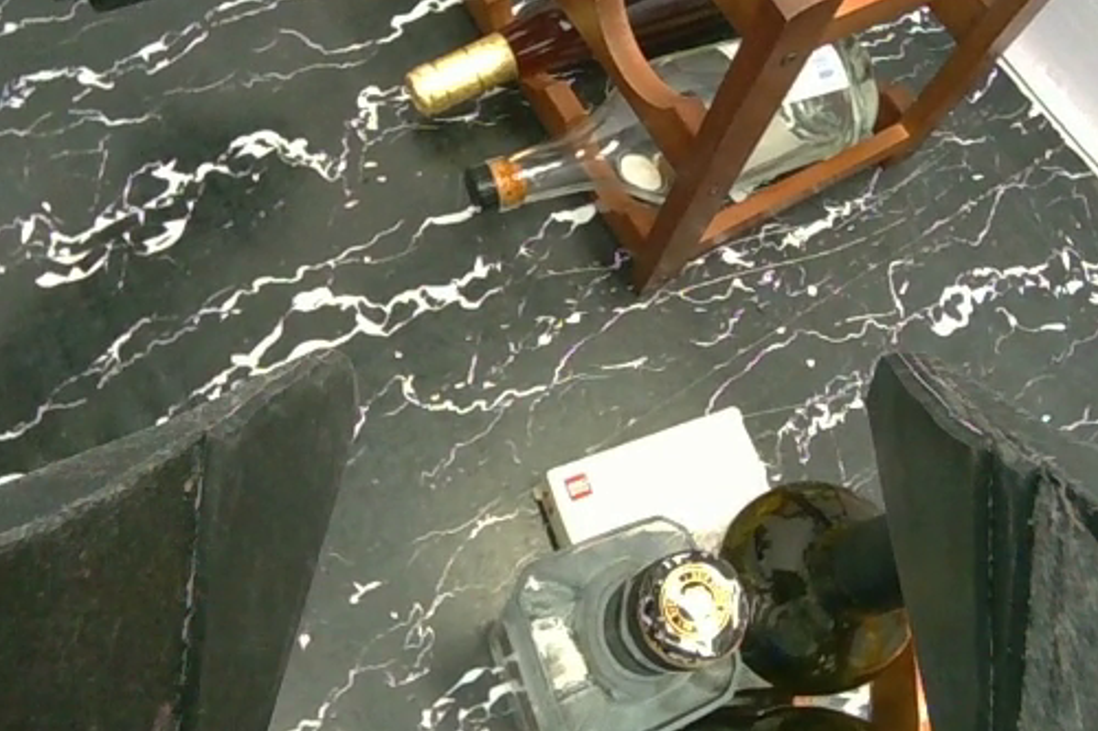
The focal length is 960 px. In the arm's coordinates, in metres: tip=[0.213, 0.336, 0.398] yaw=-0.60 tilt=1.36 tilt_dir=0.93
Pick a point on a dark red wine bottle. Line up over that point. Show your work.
Dark red wine bottle: at (809, 554)
Spot straight below the gripper: (521, 577)
Error right in the image ≈ 0.093 m
Error up in the image ≈ 0.006 m
Image right, in the arm's axes = (cos(yaw), sin(yaw)) = (cos(-0.60), sin(-0.60)) = (0.825, -0.565)
Image up, in the arm's axes = (-sin(yaw), cos(yaw)) = (0.565, 0.825)
Move = error right × image right + error up × image up = 0.093 × (0.825, -0.565) + 0.006 × (0.565, 0.825) = (0.080, -0.048) m
Goal = tip + move = (0.213, 0.336) + (0.080, -0.048) = (0.293, 0.288) m
Distance to move = √(0.080² + (-0.048)²) = 0.093 m
Lined up already (within 0.02 m)? 0.093 ≥ 0.02, so no
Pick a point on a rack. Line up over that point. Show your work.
Rack: at (789, 7)
Spot straight below the gripper: (521, 577)
Error right in the image ≈ 0.079 m
Error up in the image ≈ 0.186 m
Image right, in the arm's axes = (cos(yaw), sin(yaw)) = (cos(-0.60), sin(-0.60)) = (0.825, -0.565)
Image up, in the arm's axes = (-sin(yaw), cos(yaw)) = (0.565, 0.825)
Move = error right × image right + error up × image up = 0.079 × (0.825, -0.565) + 0.186 × (0.565, 0.825) = (0.170, 0.109) m
Goal = tip + move = (0.213, 0.336) + (0.170, 0.109) = (0.383, 0.445) m
Distance to move = √(0.170² + 0.109²) = 0.202 m
Lined up already (within 0.02 m)? 0.202 ≥ 0.02, so no
